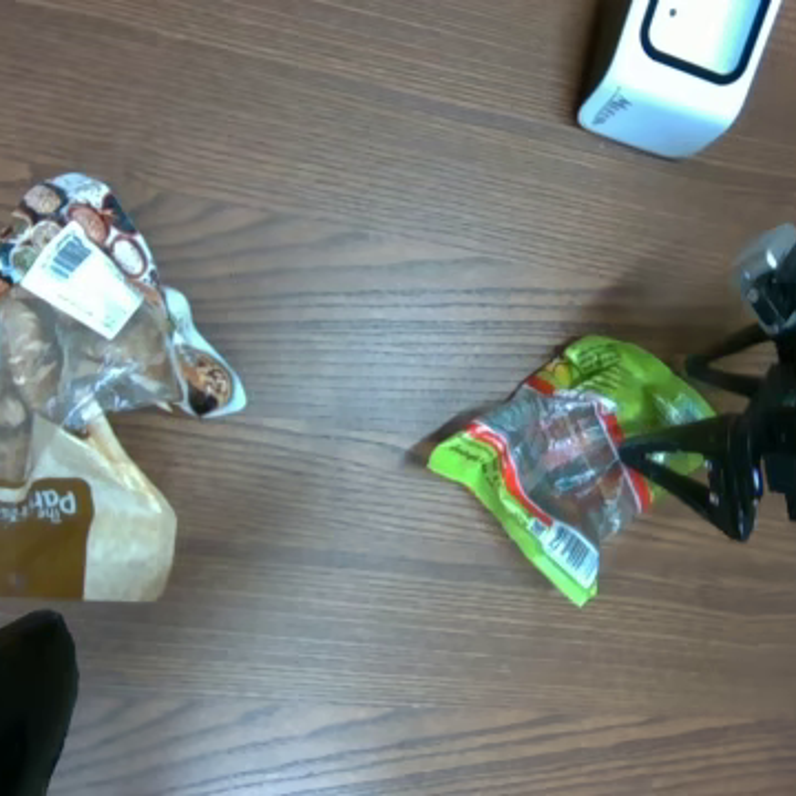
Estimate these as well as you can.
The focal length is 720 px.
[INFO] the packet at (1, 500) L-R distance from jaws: left: 215 mm
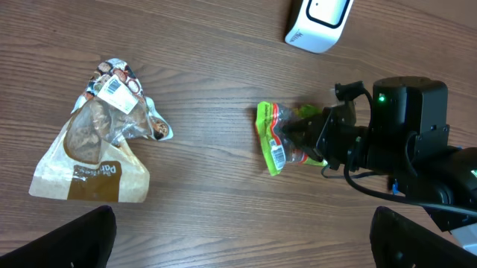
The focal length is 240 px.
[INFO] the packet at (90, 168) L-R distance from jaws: left: 215 mm
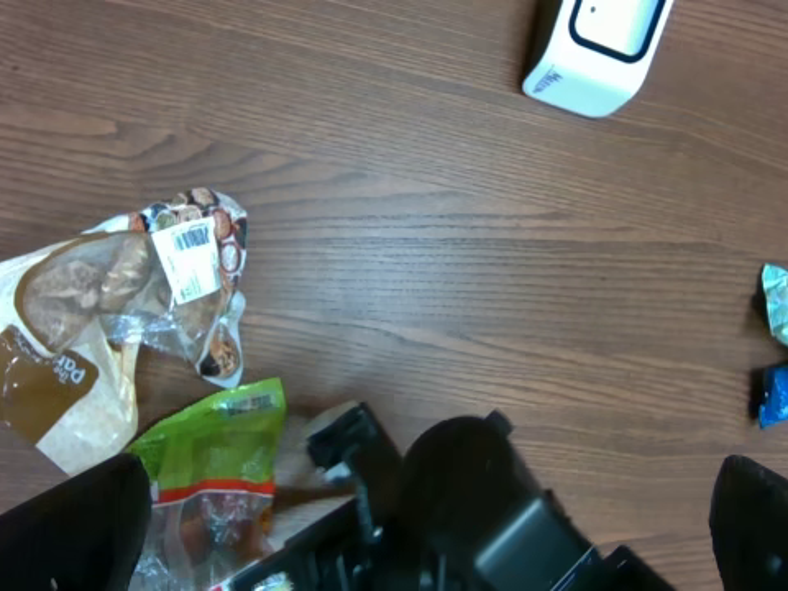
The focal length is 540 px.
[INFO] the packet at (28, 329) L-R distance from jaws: left: 250 mm
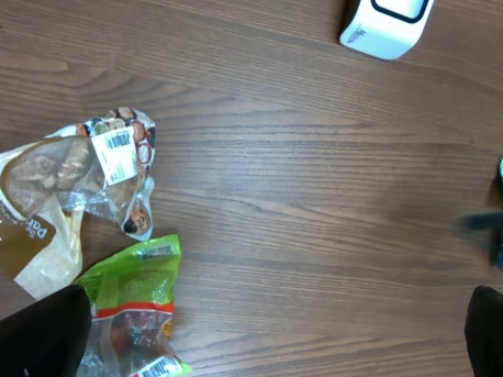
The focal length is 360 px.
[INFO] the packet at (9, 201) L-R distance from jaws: left: 249 mm
